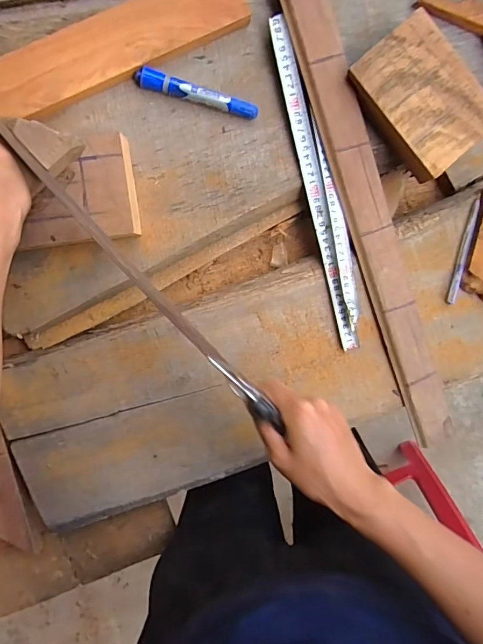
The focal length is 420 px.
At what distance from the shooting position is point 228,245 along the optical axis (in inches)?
20.17

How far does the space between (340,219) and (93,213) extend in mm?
278

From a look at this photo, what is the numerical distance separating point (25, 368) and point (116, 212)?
0.726 feet

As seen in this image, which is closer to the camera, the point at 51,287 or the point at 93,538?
the point at 51,287

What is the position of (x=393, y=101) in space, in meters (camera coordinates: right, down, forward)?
(0.165, -0.239, 0.438)

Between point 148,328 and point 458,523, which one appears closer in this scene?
point 148,328

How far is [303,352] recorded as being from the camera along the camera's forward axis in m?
0.526

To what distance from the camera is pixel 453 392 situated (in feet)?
4.077

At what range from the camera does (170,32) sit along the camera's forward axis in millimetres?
432

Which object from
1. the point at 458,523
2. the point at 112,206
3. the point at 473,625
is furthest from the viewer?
the point at 458,523

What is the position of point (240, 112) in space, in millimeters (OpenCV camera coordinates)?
(-1, -235, 457)

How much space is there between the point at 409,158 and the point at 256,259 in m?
0.214

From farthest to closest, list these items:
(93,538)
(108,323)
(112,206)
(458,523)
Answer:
(458,523) → (93,538) → (108,323) → (112,206)

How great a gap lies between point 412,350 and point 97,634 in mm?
1373

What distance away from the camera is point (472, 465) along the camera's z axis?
1.285 m

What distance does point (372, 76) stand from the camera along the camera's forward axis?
0.432 metres

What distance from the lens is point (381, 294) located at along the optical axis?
0.507m

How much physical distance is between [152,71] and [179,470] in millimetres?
468

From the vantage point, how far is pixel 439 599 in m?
0.328

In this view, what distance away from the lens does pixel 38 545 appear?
1.843ft

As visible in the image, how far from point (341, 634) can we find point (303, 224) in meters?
0.411

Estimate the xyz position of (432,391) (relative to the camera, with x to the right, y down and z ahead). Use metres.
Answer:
(0.244, 0.087, 0.544)

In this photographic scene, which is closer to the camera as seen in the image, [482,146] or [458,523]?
[482,146]
